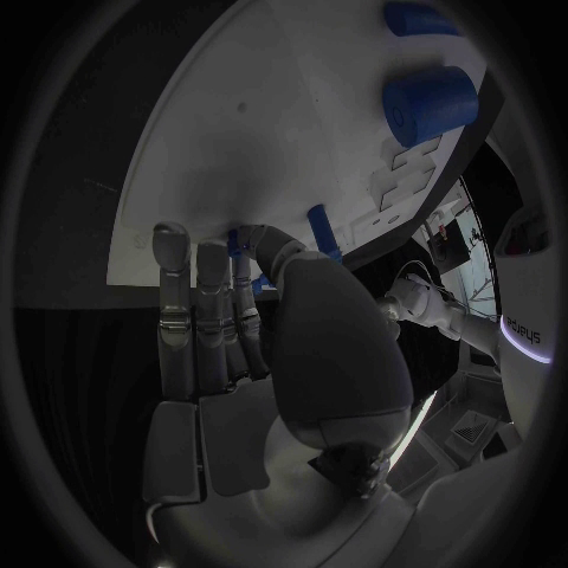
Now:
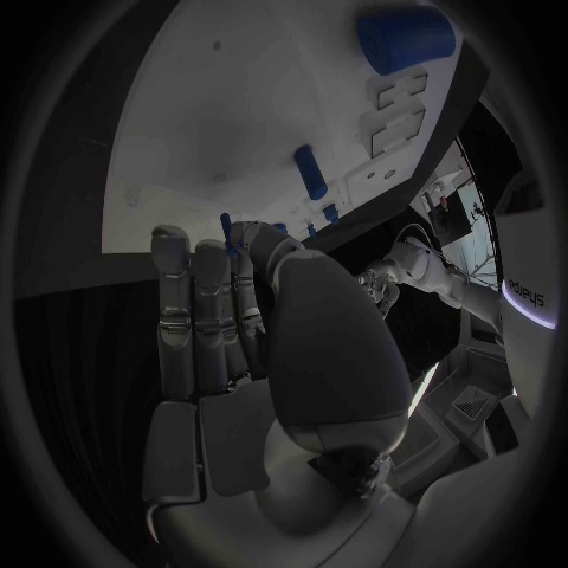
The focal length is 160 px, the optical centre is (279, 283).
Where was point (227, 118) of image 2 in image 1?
[245, 180]
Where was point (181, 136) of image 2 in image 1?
[196, 194]
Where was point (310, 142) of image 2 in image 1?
[324, 201]
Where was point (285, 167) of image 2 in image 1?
[297, 222]
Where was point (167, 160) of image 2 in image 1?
[179, 214]
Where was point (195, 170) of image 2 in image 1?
[208, 224]
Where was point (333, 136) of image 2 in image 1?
[344, 192]
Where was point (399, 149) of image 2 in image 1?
[405, 198]
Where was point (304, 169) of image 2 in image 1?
[317, 230]
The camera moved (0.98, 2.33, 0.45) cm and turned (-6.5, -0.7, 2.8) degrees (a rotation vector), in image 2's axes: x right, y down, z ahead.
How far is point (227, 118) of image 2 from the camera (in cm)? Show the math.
Same point in image 1: (245, 180)
Lens distortion: too large to triangulate
Estimated depth ~ 7.3 cm
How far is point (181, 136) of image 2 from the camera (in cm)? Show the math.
Same point in image 1: (196, 194)
Lens distortion: too large to triangulate
Estimated depth ~ 6.9 cm
